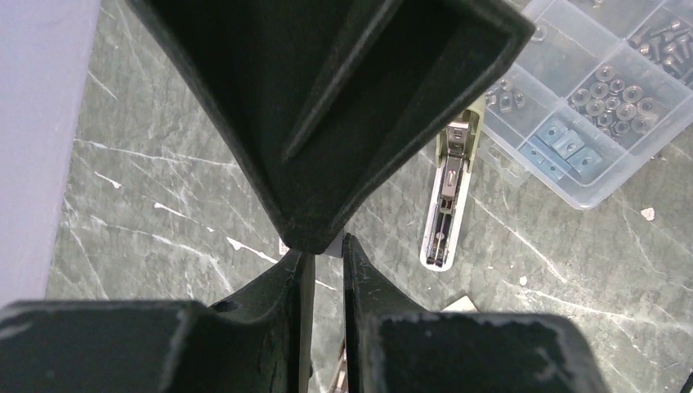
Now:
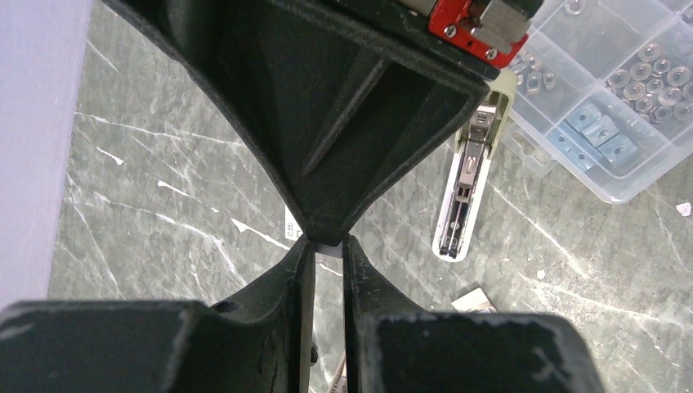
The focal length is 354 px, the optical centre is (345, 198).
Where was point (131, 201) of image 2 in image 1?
[128, 223]
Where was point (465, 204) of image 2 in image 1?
[448, 215]
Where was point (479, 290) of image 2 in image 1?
[466, 298]
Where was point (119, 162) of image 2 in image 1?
[117, 186]
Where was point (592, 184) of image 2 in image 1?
[562, 192]
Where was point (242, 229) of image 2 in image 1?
[237, 247]
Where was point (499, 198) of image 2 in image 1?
[481, 209]
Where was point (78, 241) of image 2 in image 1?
[74, 264]
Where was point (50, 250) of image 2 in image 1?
[44, 275]
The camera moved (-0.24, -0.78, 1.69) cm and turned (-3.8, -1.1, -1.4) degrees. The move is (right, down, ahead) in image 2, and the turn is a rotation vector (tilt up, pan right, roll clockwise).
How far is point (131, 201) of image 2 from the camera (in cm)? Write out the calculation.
Match in image 1: (128, 223)
Lens distortion: small
Corrected for the turn = (128, 223) rotated by (3.8, 1.1, 1.4) degrees = (137, 194)
Disparity in y = 194 − 201 = -7 px, too small to triangulate
Estimated depth ≈ 44.3 cm
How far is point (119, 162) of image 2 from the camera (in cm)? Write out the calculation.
Match in image 1: (117, 186)
Lens distortion: small
Corrected for the turn = (117, 186) rotated by (3.8, 1.1, 1.4) degrees = (126, 157)
Disparity in x = 126 − 119 = 7 px, too small to triangulate
Estimated depth ≈ 44.2 cm
